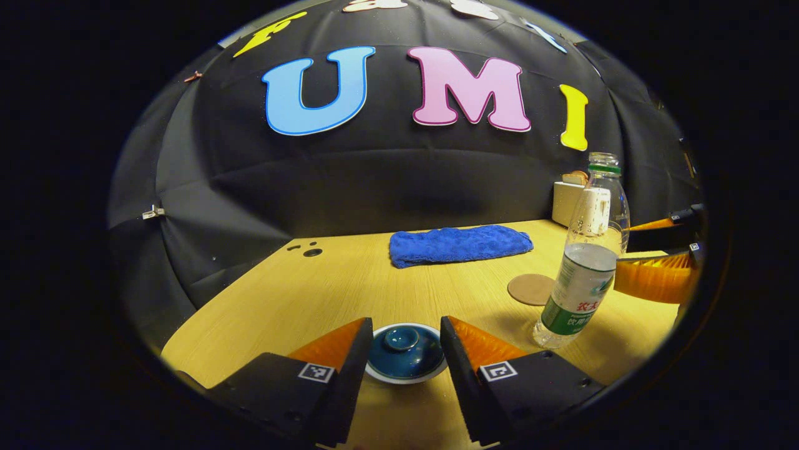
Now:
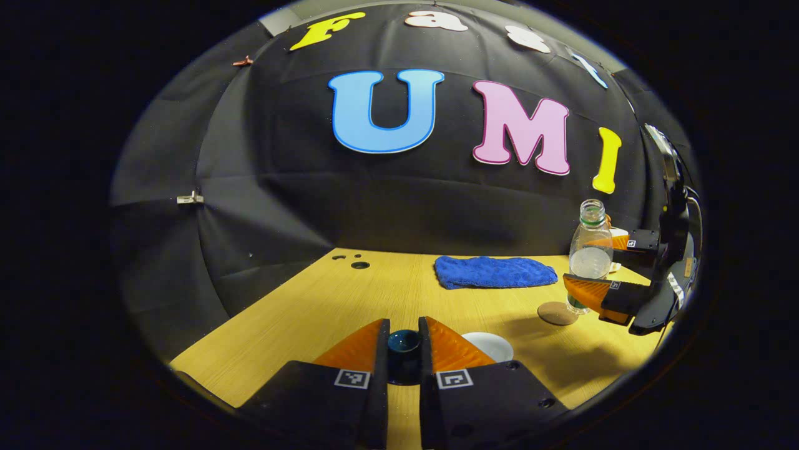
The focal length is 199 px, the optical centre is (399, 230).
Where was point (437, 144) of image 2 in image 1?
[373, 115]
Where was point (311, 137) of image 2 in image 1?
[250, 131]
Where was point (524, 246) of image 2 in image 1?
[494, 213]
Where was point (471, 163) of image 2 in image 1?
[413, 128]
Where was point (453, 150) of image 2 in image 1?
[392, 118]
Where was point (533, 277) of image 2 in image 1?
[502, 246]
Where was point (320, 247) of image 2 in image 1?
[278, 241]
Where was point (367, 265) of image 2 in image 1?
[320, 251]
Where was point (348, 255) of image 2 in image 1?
[303, 244]
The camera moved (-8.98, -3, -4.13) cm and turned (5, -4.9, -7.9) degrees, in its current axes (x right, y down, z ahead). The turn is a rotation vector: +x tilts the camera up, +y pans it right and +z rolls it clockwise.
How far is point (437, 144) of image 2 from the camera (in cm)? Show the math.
Match in image 1: (373, 115)
Lens distortion: too large to triangulate
Depth by eye ≈ 48.9 cm
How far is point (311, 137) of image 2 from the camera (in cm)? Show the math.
Match in image 1: (250, 131)
Lens distortion: too large to triangulate
Depth by eye ≈ 49.9 cm
